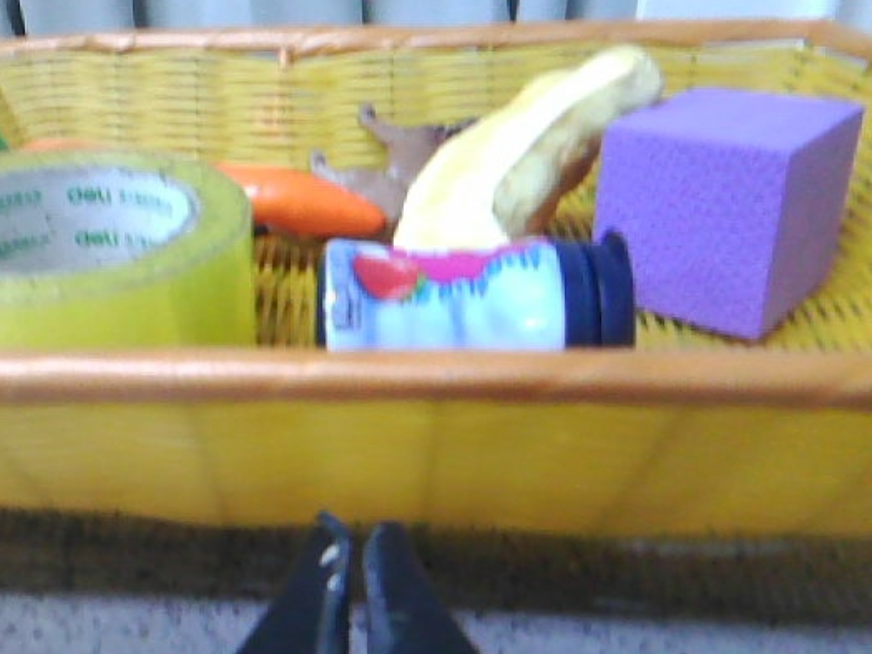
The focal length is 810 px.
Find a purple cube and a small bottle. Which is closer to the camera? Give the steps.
Purple cube: pixel (723, 204), depth ≈ 25.1 cm
Small bottle: pixel (474, 297), depth ≈ 20.7 cm
Compare the depths: 20.7 < 25.1
Closer to the camera: small bottle
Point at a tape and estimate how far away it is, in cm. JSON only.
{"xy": [44, 254], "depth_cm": 27.7}
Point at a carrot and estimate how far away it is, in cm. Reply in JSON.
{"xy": [299, 201], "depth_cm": 30.9}
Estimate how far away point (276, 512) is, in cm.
18.4
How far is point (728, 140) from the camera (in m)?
0.246
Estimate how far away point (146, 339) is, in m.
0.202
